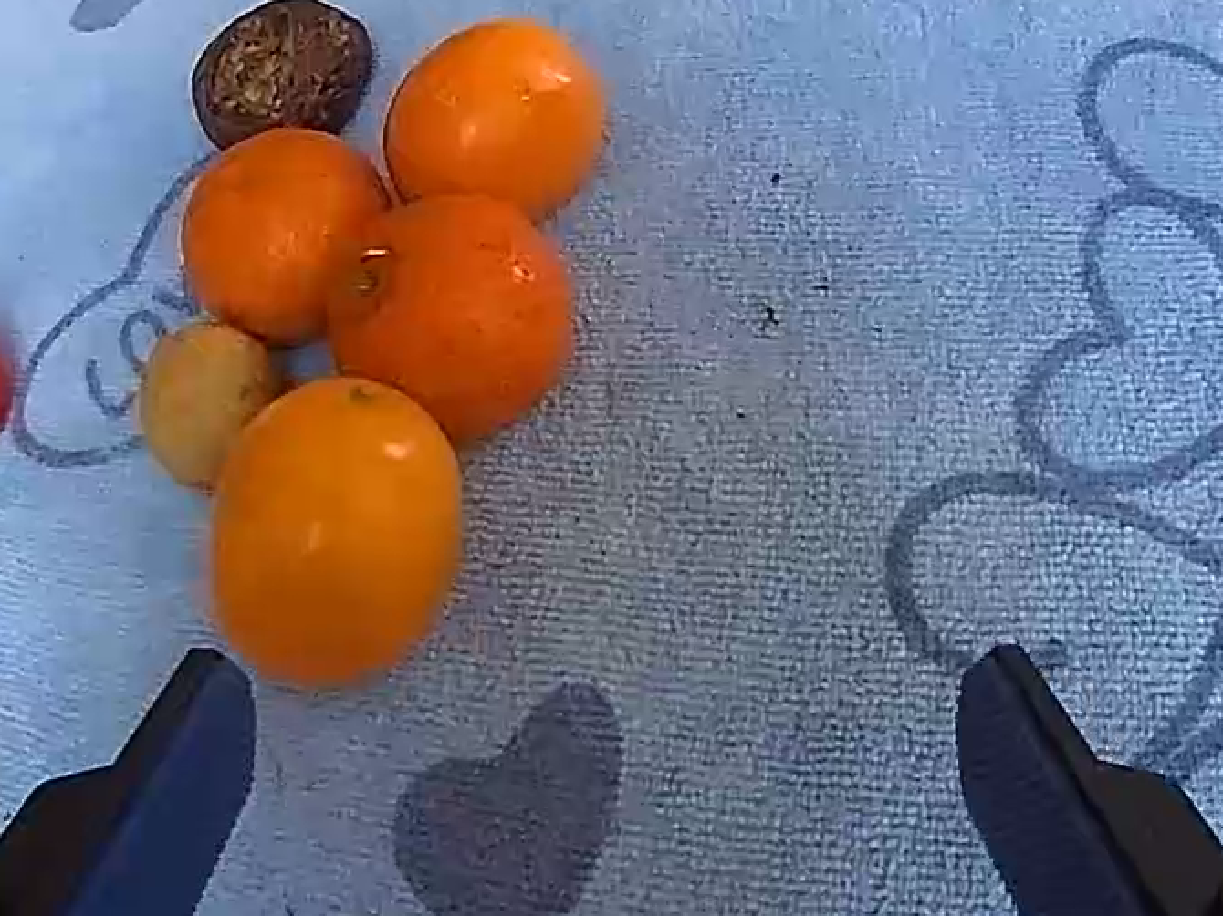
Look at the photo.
To fit around the orange located at <338, 484>, the fingers should spread 34 mm.
The z-distance from the camera to the dark fruit located at <289, 64> is 216 mm.
distance from the orange located at <338, 484> to the dark fruit located at <289, 64> is roughly 110 mm
Seen from the camera, the orange located at <338, 484> lies at a depth of 142 mm.
